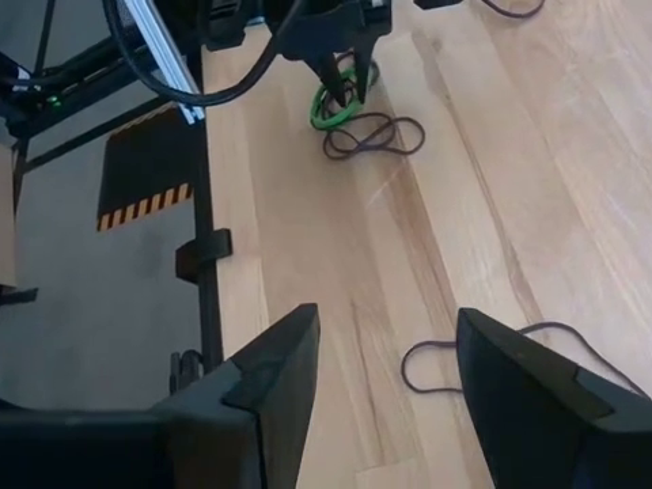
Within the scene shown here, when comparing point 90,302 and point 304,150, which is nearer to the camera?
point 304,150

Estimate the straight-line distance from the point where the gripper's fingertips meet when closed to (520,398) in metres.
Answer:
0.04

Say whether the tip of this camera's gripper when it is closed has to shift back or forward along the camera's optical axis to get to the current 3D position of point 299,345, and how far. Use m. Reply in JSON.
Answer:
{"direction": "back", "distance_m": 0.028}

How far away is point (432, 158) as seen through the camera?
0.34 m

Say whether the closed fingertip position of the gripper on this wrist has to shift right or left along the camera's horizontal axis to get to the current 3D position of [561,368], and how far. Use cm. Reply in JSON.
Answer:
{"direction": "right", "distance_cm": 2.3}

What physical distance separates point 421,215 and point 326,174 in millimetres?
93

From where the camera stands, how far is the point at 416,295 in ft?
0.99

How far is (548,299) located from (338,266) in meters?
0.15

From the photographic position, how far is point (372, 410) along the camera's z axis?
0.29m

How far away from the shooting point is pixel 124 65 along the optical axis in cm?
54.0

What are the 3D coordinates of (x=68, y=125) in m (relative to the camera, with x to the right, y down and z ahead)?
(-1.217, -0.564, 2.141)

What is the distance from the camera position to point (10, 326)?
5.819 ft

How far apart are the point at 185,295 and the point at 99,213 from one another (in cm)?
63.7

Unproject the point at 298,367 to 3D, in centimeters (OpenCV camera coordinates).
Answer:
(-0.5, 2.2, 7.9)

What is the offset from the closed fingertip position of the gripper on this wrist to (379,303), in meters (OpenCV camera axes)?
(0.022, 0.023, 0.204)

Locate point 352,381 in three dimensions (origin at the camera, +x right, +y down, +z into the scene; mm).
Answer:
(19, 93, 300)

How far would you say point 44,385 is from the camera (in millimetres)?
1571

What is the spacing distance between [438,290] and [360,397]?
3.51 inches

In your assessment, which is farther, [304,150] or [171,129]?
[171,129]

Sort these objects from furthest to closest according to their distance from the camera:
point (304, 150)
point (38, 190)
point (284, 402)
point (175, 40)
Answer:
point (38, 190)
point (175, 40)
point (304, 150)
point (284, 402)

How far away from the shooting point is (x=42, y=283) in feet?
5.86

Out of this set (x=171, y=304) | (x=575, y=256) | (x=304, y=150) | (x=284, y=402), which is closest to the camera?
(x=284, y=402)

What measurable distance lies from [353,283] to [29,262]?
1.99 metres

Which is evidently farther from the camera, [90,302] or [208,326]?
[90,302]

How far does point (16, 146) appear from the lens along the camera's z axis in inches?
89.46

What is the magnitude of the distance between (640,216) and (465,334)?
23.5 centimetres

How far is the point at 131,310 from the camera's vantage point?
1.53 metres
